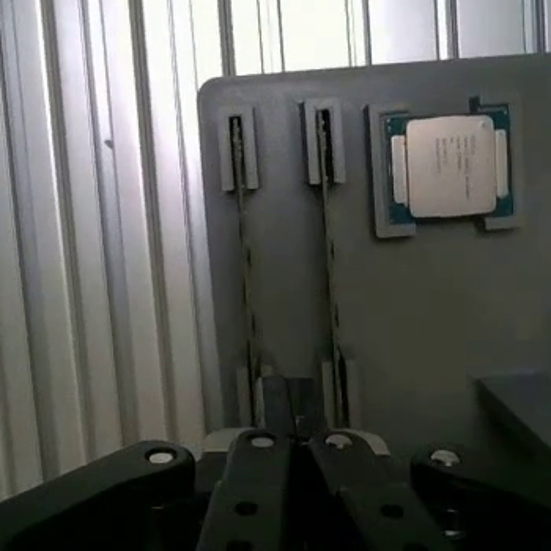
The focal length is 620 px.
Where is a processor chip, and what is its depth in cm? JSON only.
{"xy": [454, 181], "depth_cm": 26.2}
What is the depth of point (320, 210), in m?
0.277
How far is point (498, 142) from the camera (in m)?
0.262
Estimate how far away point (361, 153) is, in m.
0.275
